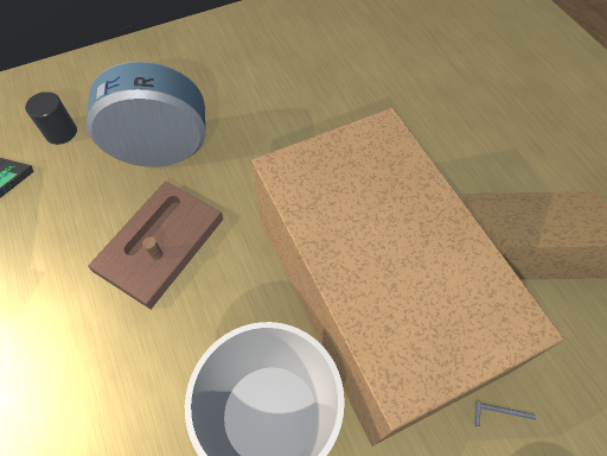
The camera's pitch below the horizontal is 61 degrees.
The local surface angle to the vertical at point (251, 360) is 17 degrees.
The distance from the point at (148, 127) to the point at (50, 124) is 3.8 inches.
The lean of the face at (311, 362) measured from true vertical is 10 degrees.
